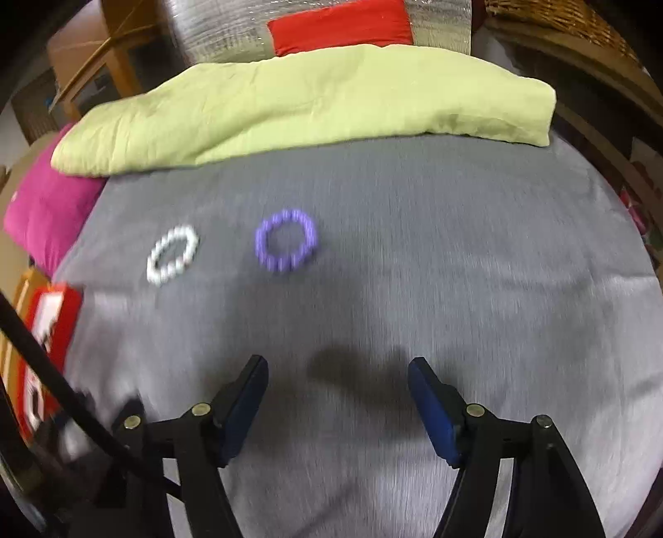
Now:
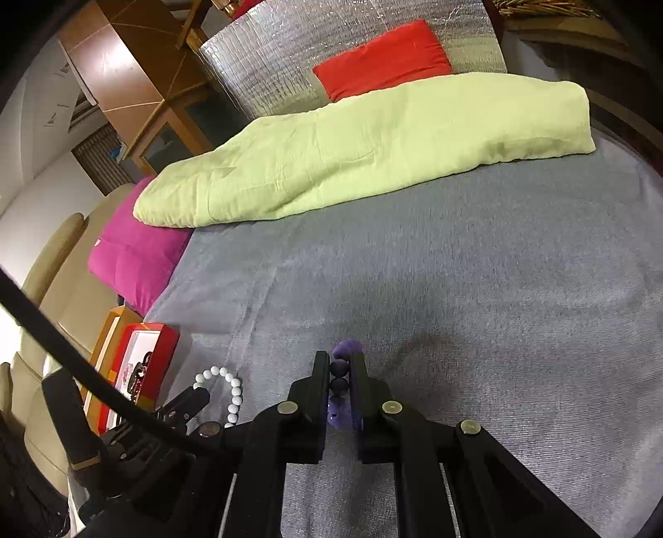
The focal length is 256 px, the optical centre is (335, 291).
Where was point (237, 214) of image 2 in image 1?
[154, 159]
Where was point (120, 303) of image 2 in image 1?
[30, 265]
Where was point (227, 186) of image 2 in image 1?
[149, 127]
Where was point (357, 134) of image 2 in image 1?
[300, 83]
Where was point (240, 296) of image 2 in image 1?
[147, 249]
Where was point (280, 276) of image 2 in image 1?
[191, 226]
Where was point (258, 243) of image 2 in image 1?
[172, 191]
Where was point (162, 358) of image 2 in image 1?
[66, 324]
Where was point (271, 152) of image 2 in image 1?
[203, 93]
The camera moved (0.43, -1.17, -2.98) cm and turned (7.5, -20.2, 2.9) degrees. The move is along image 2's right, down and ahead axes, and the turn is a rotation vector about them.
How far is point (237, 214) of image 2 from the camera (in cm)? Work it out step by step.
In image 1: (154, 159)
Lens distortion: too large to triangulate
Depth by eye ≈ 39.8 cm
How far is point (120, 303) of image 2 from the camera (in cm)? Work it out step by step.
In image 1: (30, 265)
Lens distortion: too large to triangulate
Depth by eye ≈ 56.5 cm
